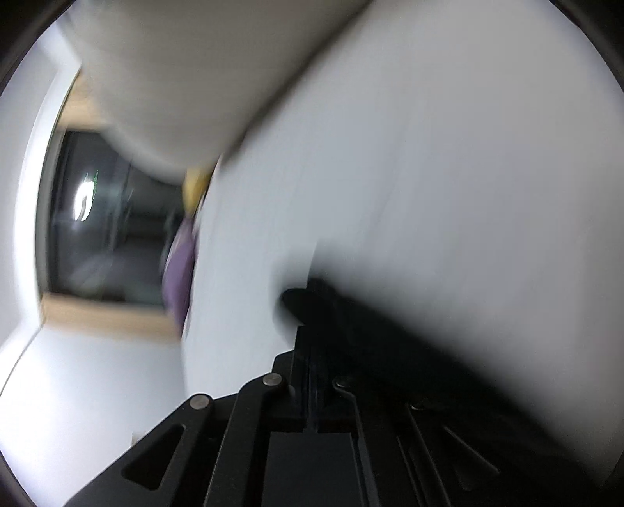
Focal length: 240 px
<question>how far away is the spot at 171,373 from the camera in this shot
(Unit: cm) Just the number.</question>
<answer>169.3</answer>
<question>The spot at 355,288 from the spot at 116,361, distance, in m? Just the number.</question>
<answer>2.313</answer>
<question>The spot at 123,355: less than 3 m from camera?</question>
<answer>yep</answer>
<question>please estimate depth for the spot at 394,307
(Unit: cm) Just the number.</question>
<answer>9.5</answer>
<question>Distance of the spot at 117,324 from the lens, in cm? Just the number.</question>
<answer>171.2</answer>
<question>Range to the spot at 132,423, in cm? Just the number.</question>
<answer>100.3</answer>
